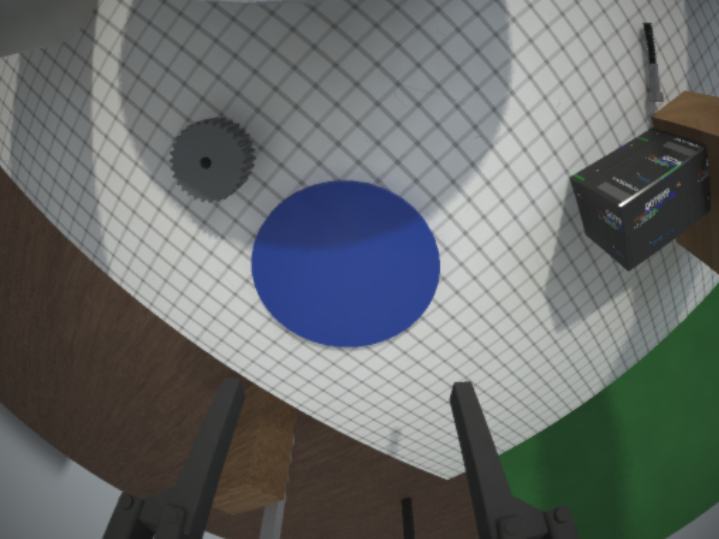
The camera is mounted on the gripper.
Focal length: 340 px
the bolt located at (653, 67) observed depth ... 113 mm
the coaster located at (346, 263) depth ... 175 mm
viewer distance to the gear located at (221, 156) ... 134 mm
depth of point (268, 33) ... 122 mm
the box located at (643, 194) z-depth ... 112 mm
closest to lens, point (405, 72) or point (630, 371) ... point (405, 72)
